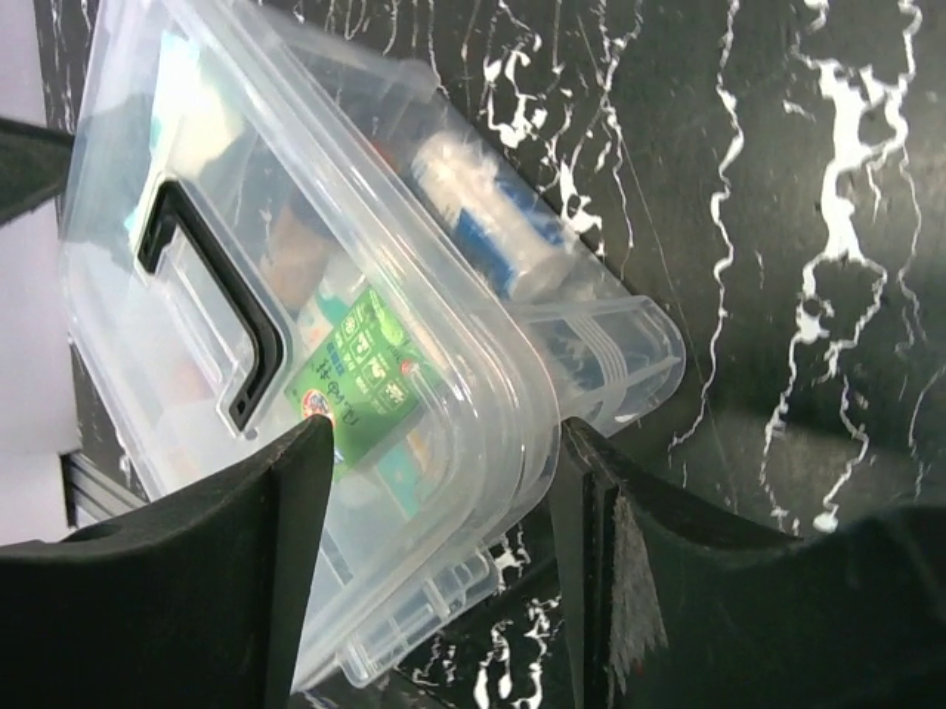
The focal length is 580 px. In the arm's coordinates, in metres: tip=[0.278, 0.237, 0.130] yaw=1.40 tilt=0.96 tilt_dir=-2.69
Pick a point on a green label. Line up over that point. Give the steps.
Green label: at (355, 377)
Going straight down, the gripper lands at: (630, 368)
Gap right in the image ≈ -0.022 m
Gap up in the image ≈ 0.010 m
Image right, in the arm's axes = (cos(yaw), sin(yaw)) = (cos(1.40), sin(1.40)) = (0.170, 0.985)
Image up, in the arm's axes = (-sin(yaw), cos(yaw)) = (-0.985, 0.170)
Move = gap right × image right + gap up × image up = -0.022 × (0.170, 0.985) + 0.010 × (-0.985, 0.170) = (-0.014, -0.020) m
Target = tip + move = (0.278, 0.237) + (-0.014, -0.020) = (0.264, 0.217) m
Length of the move = √((-0.014)² + (-0.020)²) = 0.024 m
Already lined up (within 0.02 m)? 0.024 ≥ 0.02, so no
